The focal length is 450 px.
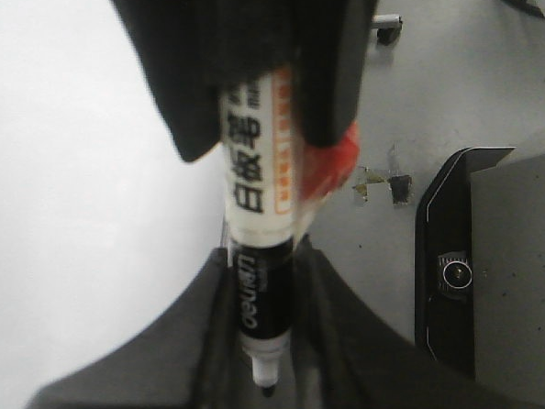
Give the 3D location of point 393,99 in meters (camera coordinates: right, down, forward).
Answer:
(0.311, -0.271, 1.154)

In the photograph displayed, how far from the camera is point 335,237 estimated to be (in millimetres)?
1117

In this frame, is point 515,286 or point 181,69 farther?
point 515,286

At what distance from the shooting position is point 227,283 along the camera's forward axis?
0.348 ft

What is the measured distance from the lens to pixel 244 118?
0.086 meters

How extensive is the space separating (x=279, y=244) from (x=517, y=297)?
0.691 meters

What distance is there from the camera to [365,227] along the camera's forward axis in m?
1.101

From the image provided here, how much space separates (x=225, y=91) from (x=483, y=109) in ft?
3.791

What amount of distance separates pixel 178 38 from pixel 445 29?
4.112ft

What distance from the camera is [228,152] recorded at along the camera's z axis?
0.095 metres

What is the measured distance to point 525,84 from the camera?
1.080m

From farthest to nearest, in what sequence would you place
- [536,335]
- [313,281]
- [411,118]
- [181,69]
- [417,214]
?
[411,118] > [417,214] > [536,335] > [313,281] > [181,69]

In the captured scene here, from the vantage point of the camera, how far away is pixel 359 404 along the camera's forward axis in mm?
63

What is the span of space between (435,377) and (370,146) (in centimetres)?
111.6

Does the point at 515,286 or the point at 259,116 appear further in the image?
the point at 515,286

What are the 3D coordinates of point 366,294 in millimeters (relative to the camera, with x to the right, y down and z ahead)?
(219, 210, 1068)

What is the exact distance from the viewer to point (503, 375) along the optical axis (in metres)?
0.727

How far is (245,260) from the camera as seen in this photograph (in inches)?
4.26

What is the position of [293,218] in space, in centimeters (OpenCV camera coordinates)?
(0.5, 0.3, 10.8)

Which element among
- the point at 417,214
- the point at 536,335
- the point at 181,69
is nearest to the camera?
the point at 181,69

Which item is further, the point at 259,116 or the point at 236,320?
the point at 236,320

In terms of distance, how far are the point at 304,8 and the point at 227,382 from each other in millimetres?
70

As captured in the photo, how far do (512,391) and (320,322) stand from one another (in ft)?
2.456
